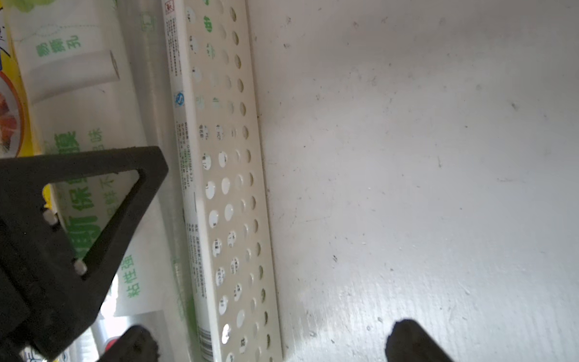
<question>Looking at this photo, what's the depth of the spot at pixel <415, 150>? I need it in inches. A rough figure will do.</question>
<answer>Maybe 8 in.</answer>
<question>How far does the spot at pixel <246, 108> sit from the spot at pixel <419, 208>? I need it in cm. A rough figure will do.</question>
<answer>Roughly 12 cm.</answer>
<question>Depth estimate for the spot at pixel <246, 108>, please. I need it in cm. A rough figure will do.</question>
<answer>I'd estimate 21 cm.</answer>
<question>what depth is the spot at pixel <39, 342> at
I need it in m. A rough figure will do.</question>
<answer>Around 0.11 m.</answer>
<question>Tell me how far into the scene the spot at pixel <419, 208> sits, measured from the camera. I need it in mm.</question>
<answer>I'd say 199 mm.</answer>
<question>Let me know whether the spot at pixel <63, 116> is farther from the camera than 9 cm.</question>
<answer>yes</answer>
